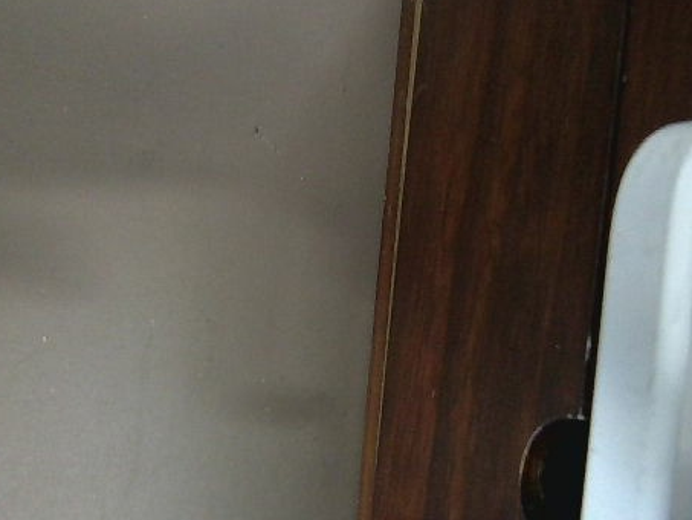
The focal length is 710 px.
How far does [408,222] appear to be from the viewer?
25.5cm

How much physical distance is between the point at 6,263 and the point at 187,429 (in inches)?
3.21

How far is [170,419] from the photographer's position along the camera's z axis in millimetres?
247

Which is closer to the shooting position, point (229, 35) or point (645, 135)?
point (645, 135)

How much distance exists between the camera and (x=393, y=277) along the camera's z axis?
26.3 centimetres

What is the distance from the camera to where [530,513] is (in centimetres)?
18.6

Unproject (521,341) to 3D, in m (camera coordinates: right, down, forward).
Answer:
(0.049, 0.023, 0.194)

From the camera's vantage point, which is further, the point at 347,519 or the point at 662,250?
the point at 347,519

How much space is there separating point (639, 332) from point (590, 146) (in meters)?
0.08

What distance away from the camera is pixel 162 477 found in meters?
0.25

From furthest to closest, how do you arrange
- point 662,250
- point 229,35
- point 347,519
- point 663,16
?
point 347,519 > point 229,35 > point 663,16 > point 662,250

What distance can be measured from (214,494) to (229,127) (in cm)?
13.1

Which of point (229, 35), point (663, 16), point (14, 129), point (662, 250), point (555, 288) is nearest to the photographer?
point (662, 250)

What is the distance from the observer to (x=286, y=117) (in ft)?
0.84

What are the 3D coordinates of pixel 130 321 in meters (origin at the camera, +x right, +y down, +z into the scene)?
(-0.072, 0.021, 0.239)

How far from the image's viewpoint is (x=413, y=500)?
0.785ft

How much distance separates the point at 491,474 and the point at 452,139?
0.11 metres

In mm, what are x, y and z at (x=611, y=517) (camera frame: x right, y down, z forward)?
(44, 43, 115)

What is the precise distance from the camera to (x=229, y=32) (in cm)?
24.6

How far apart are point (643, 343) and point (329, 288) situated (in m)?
0.17

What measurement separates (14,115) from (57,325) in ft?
0.22

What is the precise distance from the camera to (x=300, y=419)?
0.27 m

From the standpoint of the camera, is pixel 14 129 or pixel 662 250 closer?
pixel 662 250
